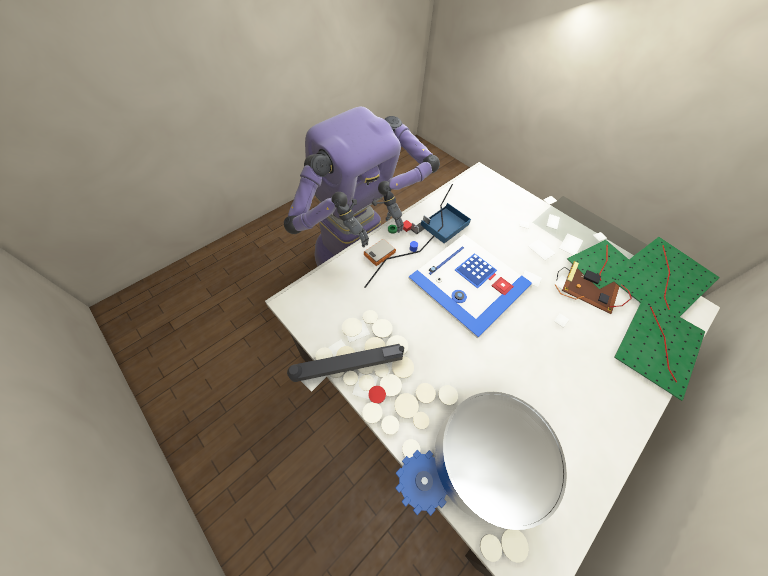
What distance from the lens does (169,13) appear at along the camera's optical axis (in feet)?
5.235

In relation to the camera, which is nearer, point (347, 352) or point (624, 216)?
point (347, 352)

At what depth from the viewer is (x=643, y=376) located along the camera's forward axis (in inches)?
53.58

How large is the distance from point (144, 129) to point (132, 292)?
117.3cm

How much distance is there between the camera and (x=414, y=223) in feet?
5.945

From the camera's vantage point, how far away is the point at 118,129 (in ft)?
5.732

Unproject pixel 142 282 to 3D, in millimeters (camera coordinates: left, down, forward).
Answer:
(1811, -41, 2394)

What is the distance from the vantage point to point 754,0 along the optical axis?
1.518 metres

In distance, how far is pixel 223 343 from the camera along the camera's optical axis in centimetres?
215.5

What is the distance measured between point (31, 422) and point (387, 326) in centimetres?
131.0

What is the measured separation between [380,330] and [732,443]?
1.346 meters

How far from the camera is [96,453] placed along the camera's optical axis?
1.291 m

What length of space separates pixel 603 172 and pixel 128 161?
320.3 centimetres

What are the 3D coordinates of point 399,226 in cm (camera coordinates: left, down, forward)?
(-8.2, -32.5, 168.9)

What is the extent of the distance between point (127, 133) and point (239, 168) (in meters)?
0.695

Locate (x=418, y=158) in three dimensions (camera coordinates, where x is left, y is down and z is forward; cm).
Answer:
(-18.3, -68.8, 169.7)

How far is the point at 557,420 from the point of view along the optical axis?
49.46 inches

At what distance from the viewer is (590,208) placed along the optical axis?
2.630 m

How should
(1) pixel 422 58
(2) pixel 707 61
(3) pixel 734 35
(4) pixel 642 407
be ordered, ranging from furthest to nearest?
(1) pixel 422 58 > (2) pixel 707 61 > (3) pixel 734 35 > (4) pixel 642 407

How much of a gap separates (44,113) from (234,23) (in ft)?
3.465

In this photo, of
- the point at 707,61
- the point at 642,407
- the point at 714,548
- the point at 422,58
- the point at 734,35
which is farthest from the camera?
the point at 422,58

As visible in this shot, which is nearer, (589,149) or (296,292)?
(296,292)

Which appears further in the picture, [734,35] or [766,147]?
[766,147]
